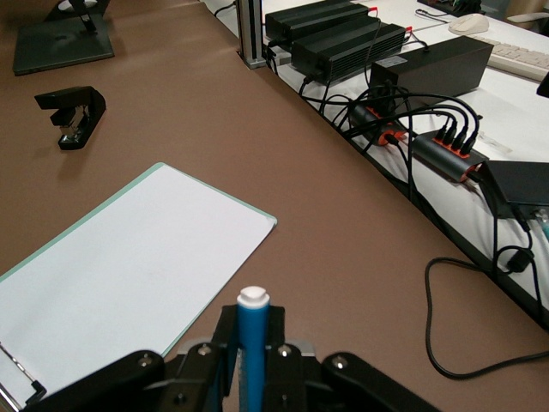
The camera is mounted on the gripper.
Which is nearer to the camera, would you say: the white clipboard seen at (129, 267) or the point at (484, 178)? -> white clipboard seen at (129, 267)
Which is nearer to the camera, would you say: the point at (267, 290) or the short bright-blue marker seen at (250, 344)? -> short bright-blue marker seen at (250, 344)
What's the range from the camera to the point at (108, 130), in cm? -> 57.2
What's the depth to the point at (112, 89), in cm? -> 67.3
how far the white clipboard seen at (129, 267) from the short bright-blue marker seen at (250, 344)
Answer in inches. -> 11.2
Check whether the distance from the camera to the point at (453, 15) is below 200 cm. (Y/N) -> Y
